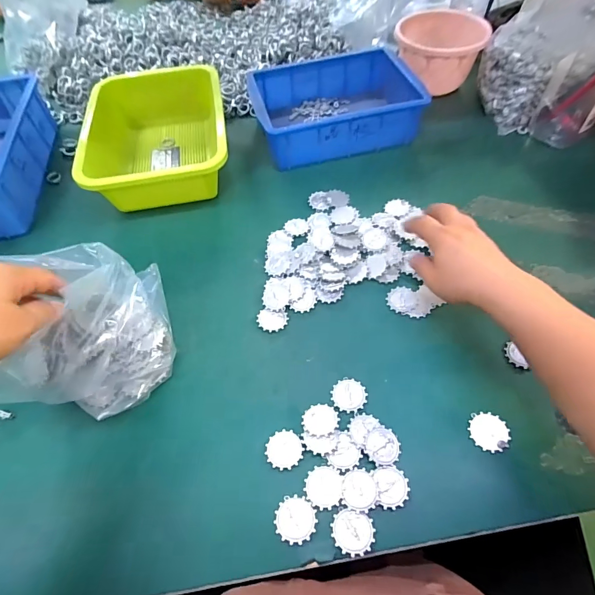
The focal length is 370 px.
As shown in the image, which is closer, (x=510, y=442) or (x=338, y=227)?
(x=510, y=442)

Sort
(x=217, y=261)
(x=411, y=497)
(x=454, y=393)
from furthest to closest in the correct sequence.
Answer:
(x=217, y=261), (x=454, y=393), (x=411, y=497)

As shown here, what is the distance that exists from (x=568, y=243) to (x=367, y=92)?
0.410m

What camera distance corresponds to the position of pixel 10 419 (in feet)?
1.208

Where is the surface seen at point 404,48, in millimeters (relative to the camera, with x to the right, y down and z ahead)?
(173, -402, 602)

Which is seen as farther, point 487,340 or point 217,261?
point 217,261

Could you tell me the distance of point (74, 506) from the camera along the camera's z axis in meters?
0.327

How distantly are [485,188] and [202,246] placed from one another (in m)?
0.390

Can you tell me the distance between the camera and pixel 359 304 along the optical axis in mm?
424

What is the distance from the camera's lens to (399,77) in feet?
1.889

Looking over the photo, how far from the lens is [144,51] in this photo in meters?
0.642

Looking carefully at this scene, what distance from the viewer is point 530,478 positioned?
0.321 metres

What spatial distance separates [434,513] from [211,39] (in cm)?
86.9

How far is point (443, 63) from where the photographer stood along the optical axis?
0.585 metres

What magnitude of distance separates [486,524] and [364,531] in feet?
0.333

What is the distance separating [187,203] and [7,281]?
1.018ft

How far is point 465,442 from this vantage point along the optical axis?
338 mm

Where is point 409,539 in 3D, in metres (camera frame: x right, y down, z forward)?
(0.090, 0.193, 0.298)

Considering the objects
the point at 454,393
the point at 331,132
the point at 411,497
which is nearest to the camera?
the point at 411,497

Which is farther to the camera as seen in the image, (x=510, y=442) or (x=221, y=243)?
(x=221, y=243)

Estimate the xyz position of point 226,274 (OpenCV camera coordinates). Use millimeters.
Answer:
(-87, -28, 461)

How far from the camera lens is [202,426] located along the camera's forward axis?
361 mm

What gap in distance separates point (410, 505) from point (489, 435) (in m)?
0.097
